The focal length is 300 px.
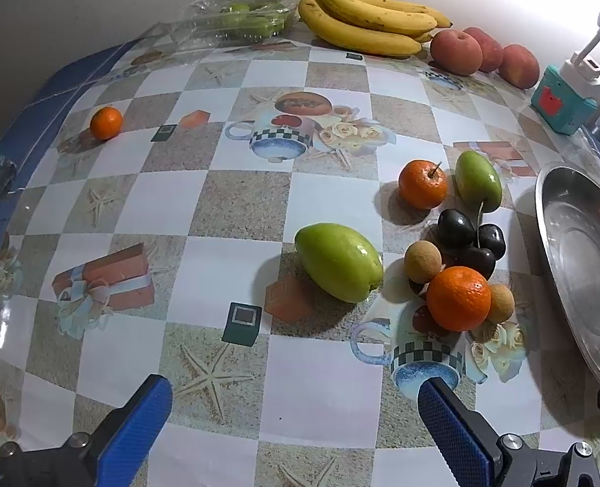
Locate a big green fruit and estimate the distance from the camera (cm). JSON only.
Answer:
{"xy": [338, 268], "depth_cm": 15.2}

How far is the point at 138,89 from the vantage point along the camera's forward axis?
29.5cm

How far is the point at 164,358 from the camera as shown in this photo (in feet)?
0.513

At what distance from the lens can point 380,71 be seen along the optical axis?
30.2 cm

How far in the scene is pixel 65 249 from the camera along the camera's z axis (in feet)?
0.638

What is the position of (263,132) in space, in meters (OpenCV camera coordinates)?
(-0.031, -0.099, 0.247)

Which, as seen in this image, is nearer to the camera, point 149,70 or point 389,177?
point 389,177

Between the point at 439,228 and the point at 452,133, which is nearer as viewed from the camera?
the point at 439,228

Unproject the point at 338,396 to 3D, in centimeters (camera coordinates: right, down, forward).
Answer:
(2.2, 8.4, 14.7)

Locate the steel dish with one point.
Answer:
(597, 269)

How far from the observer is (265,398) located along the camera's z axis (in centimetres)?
14.7

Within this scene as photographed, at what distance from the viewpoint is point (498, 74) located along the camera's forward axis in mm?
359

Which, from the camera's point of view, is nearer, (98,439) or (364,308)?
(98,439)

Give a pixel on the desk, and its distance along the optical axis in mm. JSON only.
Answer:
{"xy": [239, 201], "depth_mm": 211}

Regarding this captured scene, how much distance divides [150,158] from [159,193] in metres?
0.049

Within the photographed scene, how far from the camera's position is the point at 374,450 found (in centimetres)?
13.2

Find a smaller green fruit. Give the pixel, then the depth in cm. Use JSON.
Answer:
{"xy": [477, 181], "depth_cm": 18.9}

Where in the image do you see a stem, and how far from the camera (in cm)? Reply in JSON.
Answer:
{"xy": [434, 169], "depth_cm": 18.8}

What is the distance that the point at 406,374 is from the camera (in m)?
0.152

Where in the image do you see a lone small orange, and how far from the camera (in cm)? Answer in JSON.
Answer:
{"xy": [105, 123], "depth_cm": 23.8}

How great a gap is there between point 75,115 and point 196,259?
313 millimetres

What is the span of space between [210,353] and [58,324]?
131mm

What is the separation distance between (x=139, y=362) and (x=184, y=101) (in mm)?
259
